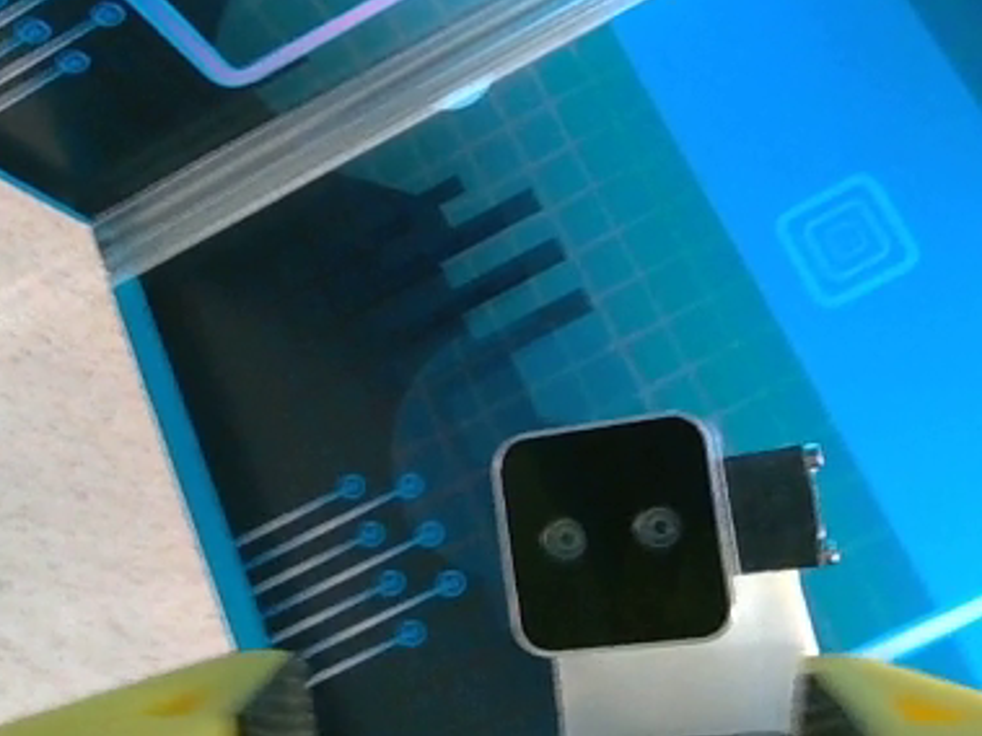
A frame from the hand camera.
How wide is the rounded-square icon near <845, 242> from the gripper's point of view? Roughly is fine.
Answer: Roughly 80 mm.
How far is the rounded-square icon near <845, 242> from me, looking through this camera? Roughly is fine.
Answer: Roughly 687 mm.
